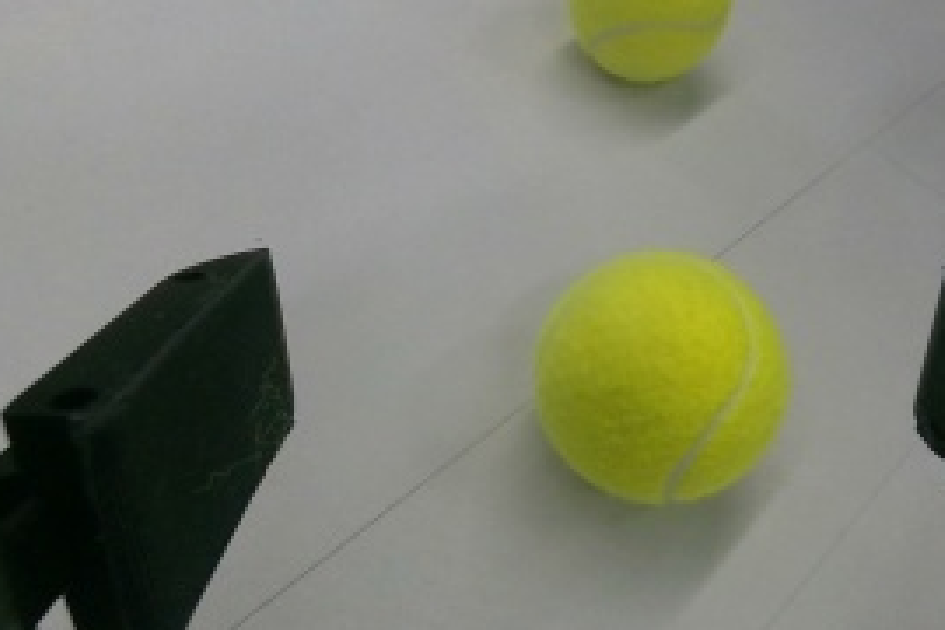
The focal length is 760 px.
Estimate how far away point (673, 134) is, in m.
0.312
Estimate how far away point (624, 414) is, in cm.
17.6
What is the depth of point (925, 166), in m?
0.329
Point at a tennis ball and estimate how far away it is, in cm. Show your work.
Pixel: (663, 362)
Edge pixels: (661, 253), (661, 502)
Span in the image = 502 - 253 = 249 px
Real span ≈ 6.1 cm
Distance = focal length · real span / span in the image = 760 · 6.1 / 249 = 18.6 cm
